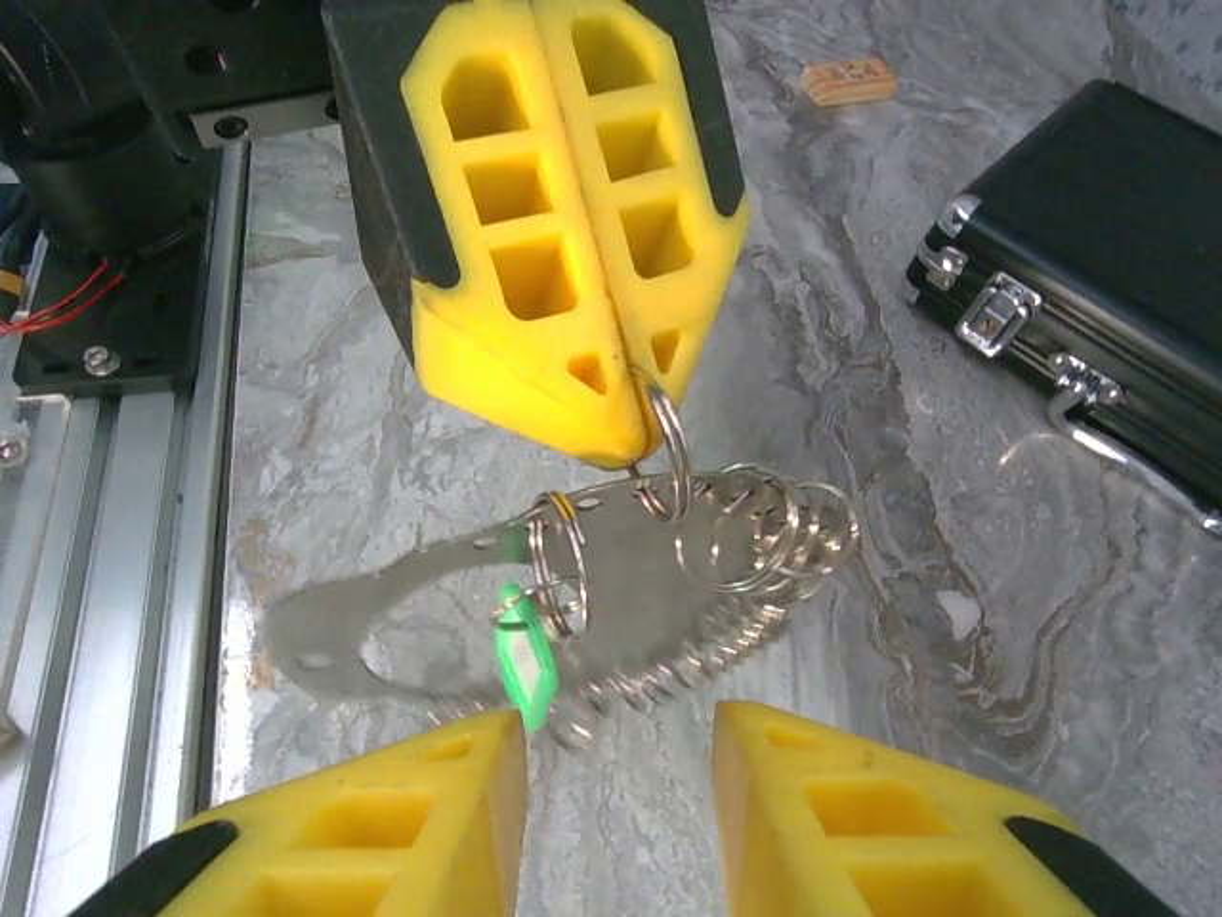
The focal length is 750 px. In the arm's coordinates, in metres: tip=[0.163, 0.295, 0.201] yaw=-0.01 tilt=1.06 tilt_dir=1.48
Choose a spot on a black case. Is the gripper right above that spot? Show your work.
Black case: pixel (1072, 266)
Going straight down, the gripper lands at: (544, 892)
Offset right in the picture ≈ 0.228 m
Offset up in the picture ≈ 0.243 m
Picture right, in the arm's axes = (cos(yaw), sin(yaw)) = (cos(-0.01), sin(-0.01)) = (1.000, -0.010)
Picture up, in the arm's axes = (-sin(yaw), cos(yaw)) = (0.010, 1.000)
Move = offset right × picture right + offset up × picture up = 0.228 × (1.000, -0.010) + 0.243 × (0.010, 1.000) = (0.230, 0.241) m
Target = tip + move = (0.163, 0.295) + (0.230, 0.241) = (0.393, 0.536) m
Distance to move = √(0.230² + 0.241²) = 0.333 m
Lined up (within 0.02 m)? 0.333 ≥ 0.02, so no
